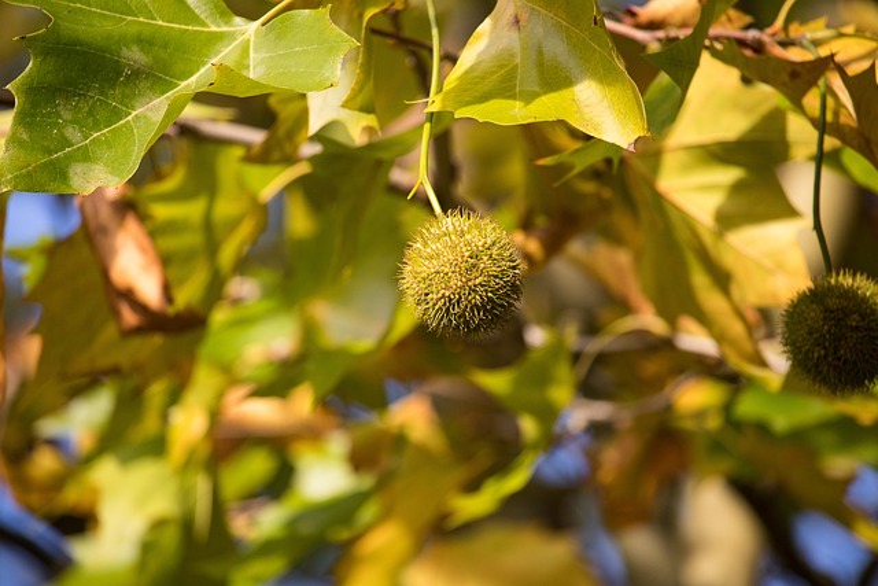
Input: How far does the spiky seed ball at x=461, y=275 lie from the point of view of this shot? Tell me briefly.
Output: Maybe 15.3 inches.
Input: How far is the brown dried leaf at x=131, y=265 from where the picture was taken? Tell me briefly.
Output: Around 18.4 inches.
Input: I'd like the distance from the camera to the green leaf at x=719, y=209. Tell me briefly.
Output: 19.2 inches from the camera.
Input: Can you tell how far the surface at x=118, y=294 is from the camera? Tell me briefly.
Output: Around 18.3 inches.
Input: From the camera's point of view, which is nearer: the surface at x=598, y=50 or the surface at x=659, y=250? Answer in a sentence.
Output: The surface at x=598, y=50 is the nearer one.
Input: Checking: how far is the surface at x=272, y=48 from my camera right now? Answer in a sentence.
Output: The depth is 15.1 inches.
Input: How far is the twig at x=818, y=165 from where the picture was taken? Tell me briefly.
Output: Roughly 16.1 inches.
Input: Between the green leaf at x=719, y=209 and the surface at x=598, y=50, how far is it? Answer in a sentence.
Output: That's roughly 5.0 inches.
